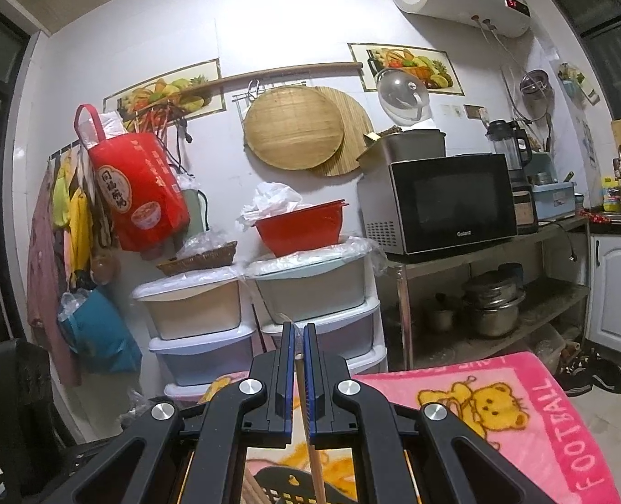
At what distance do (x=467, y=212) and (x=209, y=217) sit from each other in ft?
2.968

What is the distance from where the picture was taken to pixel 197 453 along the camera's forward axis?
0.048 m

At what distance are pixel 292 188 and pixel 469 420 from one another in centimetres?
86.1

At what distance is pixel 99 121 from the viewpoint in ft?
2.005

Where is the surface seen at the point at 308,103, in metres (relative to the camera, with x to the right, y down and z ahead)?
(-0.004, -0.604, 1.020)

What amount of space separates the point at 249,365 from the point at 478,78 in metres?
1.808

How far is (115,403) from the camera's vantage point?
0.956 metres

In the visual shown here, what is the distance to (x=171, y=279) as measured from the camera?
714mm

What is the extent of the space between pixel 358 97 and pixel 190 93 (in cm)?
72.5

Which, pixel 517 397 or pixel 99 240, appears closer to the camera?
pixel 517 397

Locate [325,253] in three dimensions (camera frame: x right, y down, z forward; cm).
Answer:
(3.9, 0.5, 71.4)

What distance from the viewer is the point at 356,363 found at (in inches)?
30.26

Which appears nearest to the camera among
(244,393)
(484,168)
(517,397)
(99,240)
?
(244,393)

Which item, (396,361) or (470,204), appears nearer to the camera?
(470,204)

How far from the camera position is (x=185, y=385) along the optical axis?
75.8 cm

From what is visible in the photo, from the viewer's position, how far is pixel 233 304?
77.7 centimetres

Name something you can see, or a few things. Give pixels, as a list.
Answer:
- wooden chopstick (316, 464)

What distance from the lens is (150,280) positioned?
984mm
